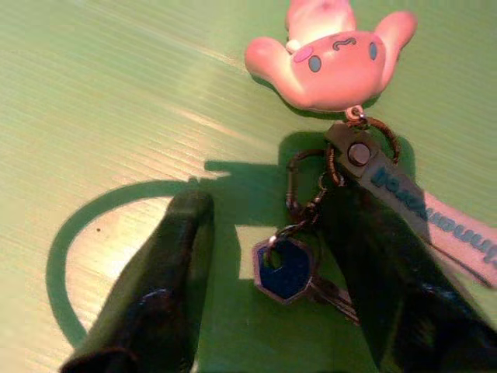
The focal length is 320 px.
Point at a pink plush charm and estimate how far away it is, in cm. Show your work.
Location: (335, 59)
Opposite edges: (252, 40), (393, 68)
Size in pixels = sqrt((393 - 252)^2 + (68 - 40)^2) = 144 px
Physical size ≈ 4.5 cm
Depth = focal length * physical size / size in pixels = 320 * 4.5 / 144 = 10.0 cm
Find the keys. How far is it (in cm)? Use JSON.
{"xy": [290, 269], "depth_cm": 9.8}
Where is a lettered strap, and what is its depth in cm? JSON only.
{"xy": [422, 205], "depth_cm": 10.1}
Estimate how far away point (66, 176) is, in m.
0.108
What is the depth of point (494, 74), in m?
0.115
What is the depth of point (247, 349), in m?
0.098
